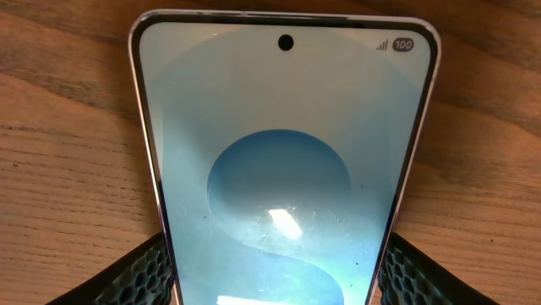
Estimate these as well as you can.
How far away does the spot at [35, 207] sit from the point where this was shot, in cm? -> I'd say 8.6 centimetres.
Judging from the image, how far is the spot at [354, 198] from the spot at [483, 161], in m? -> Roughly 0.042 metres.
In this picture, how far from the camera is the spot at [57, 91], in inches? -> Looks like 2.8 inches.
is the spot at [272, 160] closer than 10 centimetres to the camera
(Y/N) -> Y
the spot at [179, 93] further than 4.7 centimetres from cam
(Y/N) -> Y
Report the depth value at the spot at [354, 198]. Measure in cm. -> Around 7.9 centimetres.
